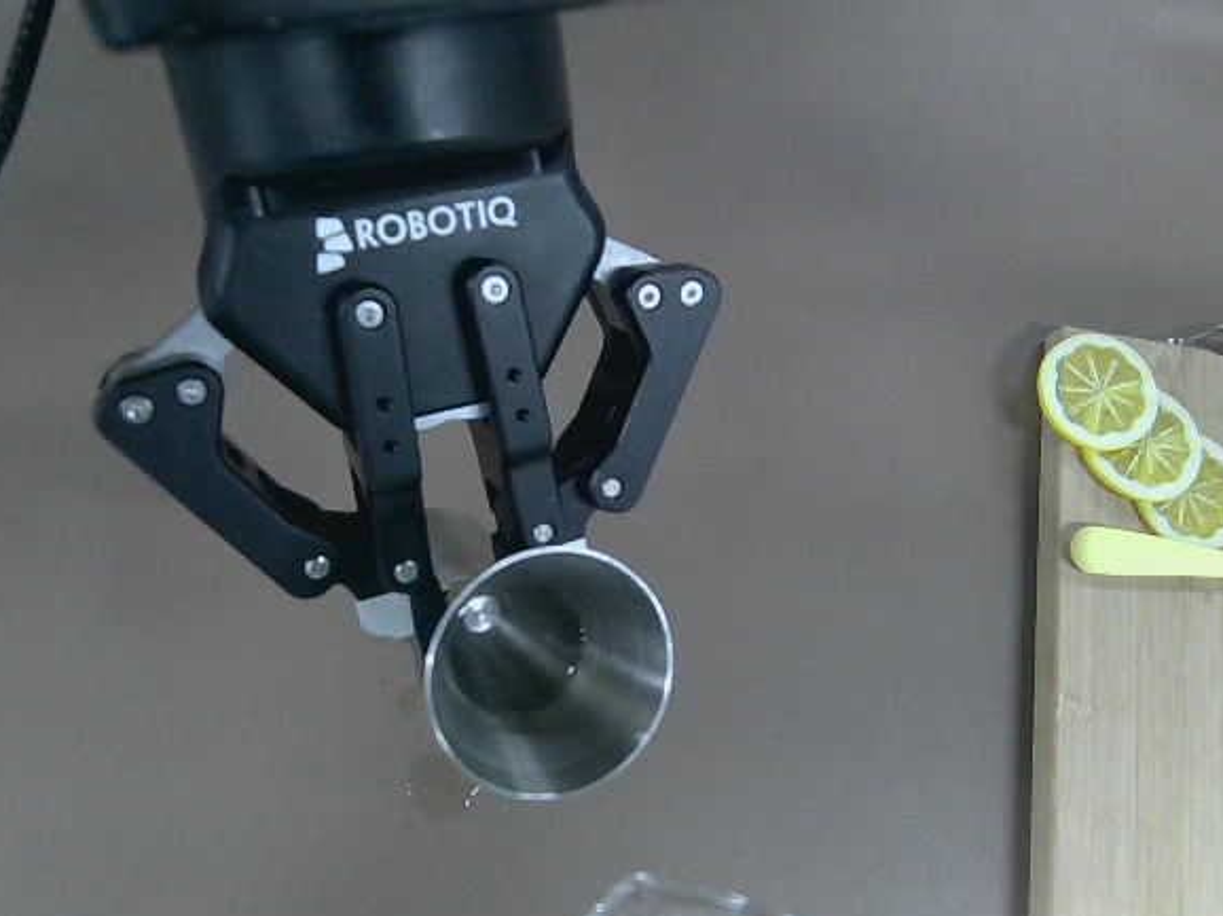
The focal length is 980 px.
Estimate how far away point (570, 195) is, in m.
0.20
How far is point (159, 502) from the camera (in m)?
0.42
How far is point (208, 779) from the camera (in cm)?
40.7
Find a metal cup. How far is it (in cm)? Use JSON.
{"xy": [546, 667], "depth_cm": 21.7}
